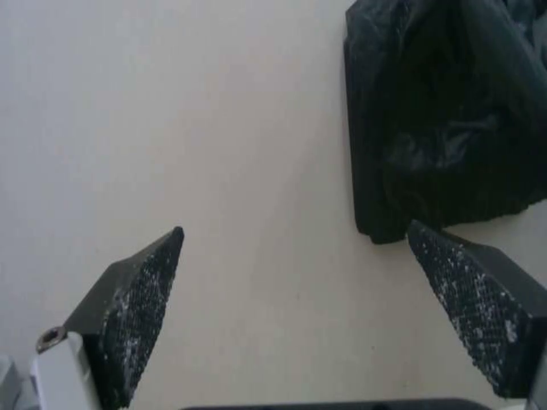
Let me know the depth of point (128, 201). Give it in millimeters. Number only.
401

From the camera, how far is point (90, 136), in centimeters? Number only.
37.9

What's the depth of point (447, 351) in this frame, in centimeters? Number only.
53.1

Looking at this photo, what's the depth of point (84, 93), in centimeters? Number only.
36.7

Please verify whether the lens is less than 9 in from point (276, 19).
No

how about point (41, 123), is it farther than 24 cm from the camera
Yes

